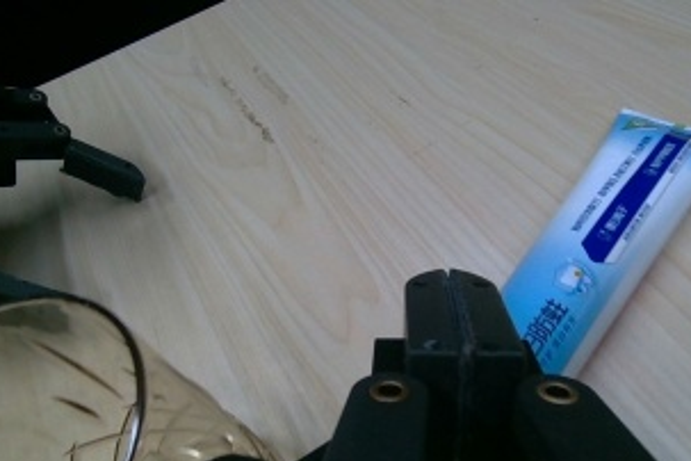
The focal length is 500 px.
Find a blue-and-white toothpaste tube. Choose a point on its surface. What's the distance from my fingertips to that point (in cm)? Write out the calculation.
Where the fingertips would meet: at (435, 302), depth ≈ 11.2 cm
Blue-and-white toothpaste tube: at (660, 158), depth ≈ 22.0 cm
Ahead = object depth - fingertip depth = 22.0 - 11.2 = 10.8 cm
Right of the fingertips ≈ 10.9 cm
Down from the fingertips ≈ -5.8 cm
Straight-line distance = sqrt(ahead^2 + right^2 + down^2) = sqrt(10.8^2 + 10.9^2 + (-5.8)^2) = 16.4 cm
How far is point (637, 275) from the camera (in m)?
0.191
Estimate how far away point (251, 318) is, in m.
0.231
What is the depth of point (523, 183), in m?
0.249
